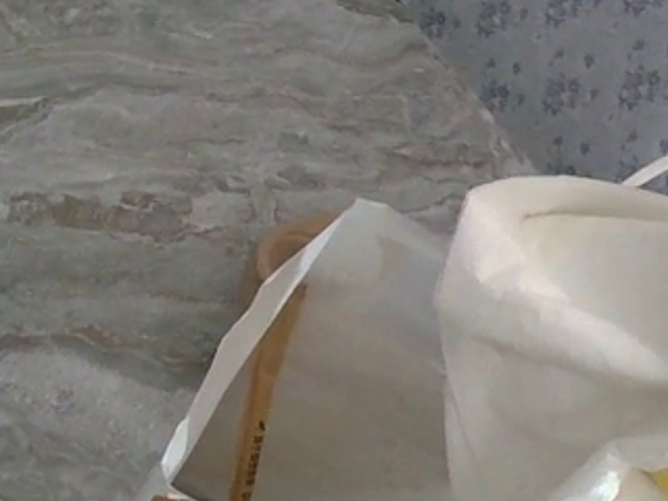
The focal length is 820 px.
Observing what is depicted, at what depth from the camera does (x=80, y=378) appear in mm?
474

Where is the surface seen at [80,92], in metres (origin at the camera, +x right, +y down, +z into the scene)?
(-0.182, -0.112, 0.615)

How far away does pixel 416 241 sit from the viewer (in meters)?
0.258

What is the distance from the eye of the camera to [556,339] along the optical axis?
0.563ft

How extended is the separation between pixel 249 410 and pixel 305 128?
418 millimetres

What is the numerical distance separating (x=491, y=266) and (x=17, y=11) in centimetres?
56.6

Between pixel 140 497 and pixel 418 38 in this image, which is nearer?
pixel 140 497

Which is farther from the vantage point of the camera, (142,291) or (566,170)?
(566,170)

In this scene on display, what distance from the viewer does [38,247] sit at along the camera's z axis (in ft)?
1.701

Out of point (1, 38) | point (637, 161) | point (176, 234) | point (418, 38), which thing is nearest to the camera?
point (176, 234)

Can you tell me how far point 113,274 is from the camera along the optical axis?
0.528 m

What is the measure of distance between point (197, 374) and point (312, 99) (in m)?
0.305

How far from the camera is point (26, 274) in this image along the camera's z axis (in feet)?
1.650

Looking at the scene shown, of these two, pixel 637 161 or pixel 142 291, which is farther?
pixel 637 161

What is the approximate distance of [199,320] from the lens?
0.532m

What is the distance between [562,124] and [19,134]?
53.7cm

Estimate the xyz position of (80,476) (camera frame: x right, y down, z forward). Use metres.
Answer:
(-0.136, 0.122, 0.438)

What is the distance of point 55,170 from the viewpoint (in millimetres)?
562

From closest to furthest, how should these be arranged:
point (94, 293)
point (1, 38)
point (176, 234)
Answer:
point (94, 293) → point (176, 234) → point (1, 38)

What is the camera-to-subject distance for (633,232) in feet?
0.572

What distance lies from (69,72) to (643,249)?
1.763ft

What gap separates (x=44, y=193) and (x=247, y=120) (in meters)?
0.186

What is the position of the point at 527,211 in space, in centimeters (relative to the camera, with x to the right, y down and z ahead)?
(4.4, -0.9, 18.5)
